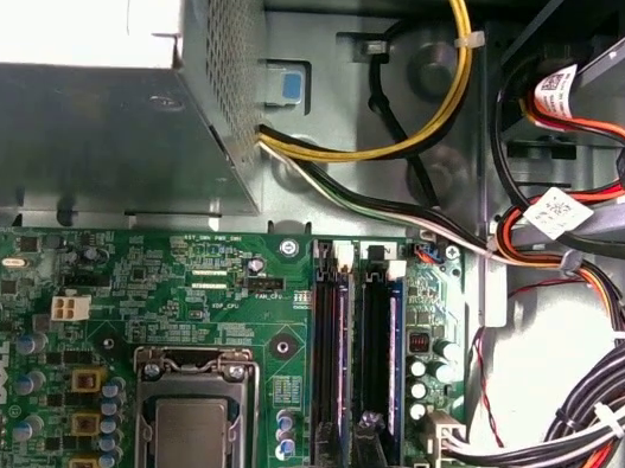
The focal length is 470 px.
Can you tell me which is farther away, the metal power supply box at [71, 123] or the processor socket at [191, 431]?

The processor socket.

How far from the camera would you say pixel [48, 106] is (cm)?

8.4 cm.

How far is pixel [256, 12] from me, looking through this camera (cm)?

18.1 cm.

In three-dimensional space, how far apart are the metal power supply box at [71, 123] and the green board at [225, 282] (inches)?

4.7 in.

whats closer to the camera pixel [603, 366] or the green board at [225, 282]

Pixel [603, 366].

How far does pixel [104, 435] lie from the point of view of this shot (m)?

0.193 m.

